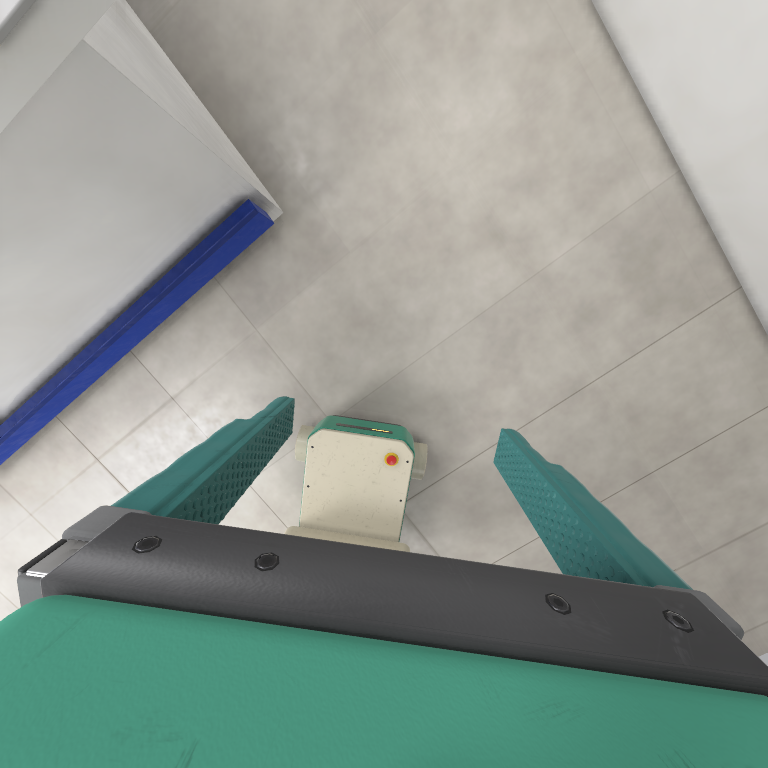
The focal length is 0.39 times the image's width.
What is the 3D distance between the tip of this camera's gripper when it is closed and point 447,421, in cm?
109.0

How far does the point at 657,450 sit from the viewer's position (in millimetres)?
1252

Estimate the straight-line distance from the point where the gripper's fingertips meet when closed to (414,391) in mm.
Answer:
1043

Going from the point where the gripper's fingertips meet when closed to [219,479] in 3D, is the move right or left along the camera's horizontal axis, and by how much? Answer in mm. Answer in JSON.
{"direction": "left", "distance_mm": 65}

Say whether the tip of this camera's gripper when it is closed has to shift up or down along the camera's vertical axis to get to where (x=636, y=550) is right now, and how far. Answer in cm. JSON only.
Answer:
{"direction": "down", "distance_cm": 2.3}

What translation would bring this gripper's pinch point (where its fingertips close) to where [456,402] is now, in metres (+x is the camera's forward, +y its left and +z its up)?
(1.040, -0.269, -0.041)

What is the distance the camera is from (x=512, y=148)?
3.465 ft

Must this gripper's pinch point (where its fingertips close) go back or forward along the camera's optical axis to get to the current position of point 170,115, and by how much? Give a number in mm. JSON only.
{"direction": "forward", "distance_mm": 340}

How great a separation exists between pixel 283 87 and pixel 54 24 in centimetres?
95.0

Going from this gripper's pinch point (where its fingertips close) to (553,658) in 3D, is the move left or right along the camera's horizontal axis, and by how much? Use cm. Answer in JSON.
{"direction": "right", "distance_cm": 2.1}

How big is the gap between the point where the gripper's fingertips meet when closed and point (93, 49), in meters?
0.61

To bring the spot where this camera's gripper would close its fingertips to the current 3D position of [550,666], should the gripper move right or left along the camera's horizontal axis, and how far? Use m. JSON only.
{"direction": "right", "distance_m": 0.020}

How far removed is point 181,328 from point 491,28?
1.41 metres

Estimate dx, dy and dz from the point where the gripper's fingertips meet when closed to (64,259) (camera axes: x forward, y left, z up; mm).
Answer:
(452, 651, 280)

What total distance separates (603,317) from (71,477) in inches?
87.04

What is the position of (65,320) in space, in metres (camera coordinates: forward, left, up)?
(0.825, 0.804, 0.160)

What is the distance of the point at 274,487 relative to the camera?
1358 mm

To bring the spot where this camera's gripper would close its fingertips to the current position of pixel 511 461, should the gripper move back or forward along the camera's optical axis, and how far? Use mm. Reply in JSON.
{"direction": "back", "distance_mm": 25}

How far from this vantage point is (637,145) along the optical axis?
3.409ft

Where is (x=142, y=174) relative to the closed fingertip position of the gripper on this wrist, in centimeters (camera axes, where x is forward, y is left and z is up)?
(40.1, 45.6, 41.9)
